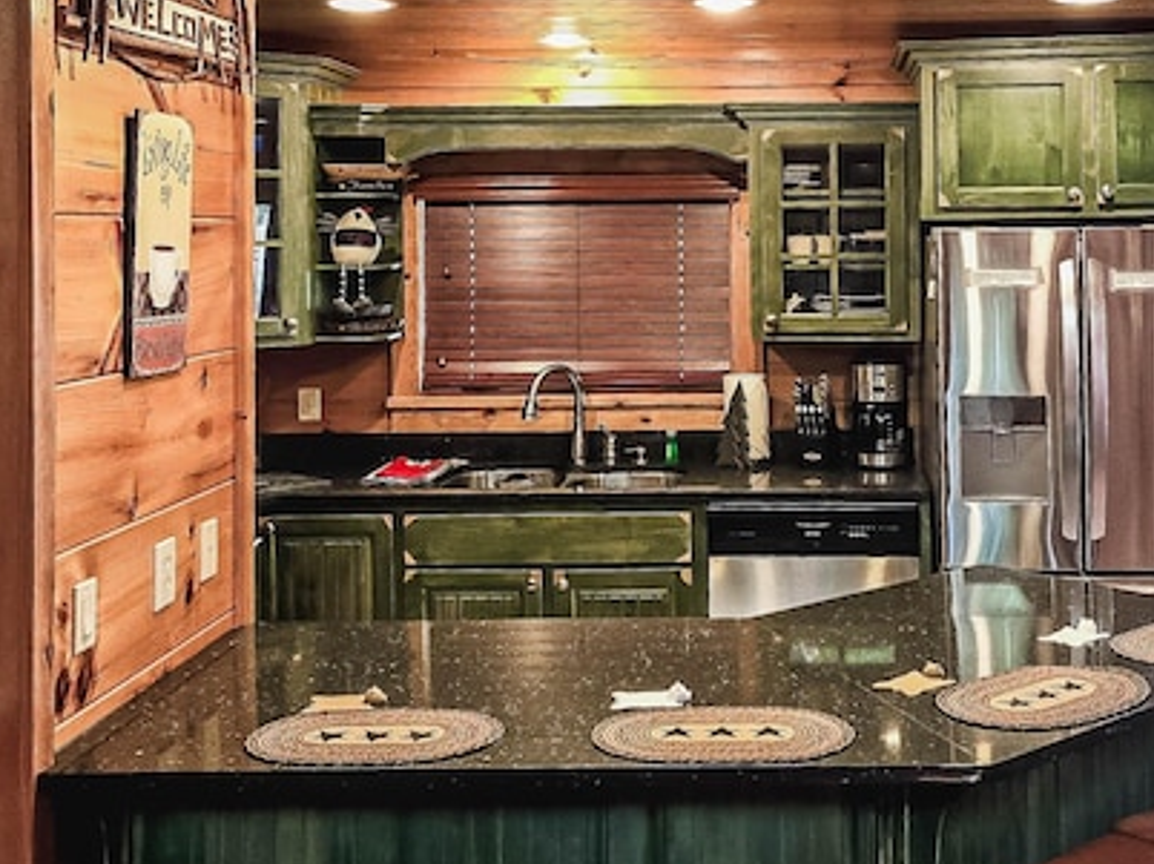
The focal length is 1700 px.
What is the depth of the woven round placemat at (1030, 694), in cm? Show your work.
Edges: (935, 698), (1147, 698)
Real span ≈ 34.9 cm
Span in the image = 1147 − 935 = 212 px
Distance = focal length × real span / span in the image = 1700 × 34.9 / 212 = 279.9 cm
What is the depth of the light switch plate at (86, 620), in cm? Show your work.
Edges: (86, 578), (86, 651)
Real span ≈ 11.5 cm
Span in the image = 651 − 578 = 73 px
Distance = focal length × real span / span in the image = 1700 × 11.5 / 73 = 267.8 cm
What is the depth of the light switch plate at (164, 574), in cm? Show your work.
Edges: (165, 538), (164, 609)
Real span ≈ 12.7 cm
Span in the image = √((165 − 164)² + (609 − 538)²) = 71 px
Distance = focal length × real span / span in the image = 1700 × 12.7 / 71 = 304.1 cm
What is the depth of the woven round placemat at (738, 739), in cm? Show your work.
Edges: (590, 735), (855, 735)
Real span ≈ 39.9 cm
Span in the image = 855 − 590 = 265 px
Distance = focal length × real span / span in the image = 1700 × 39.9 / 265 = 256.0 cm
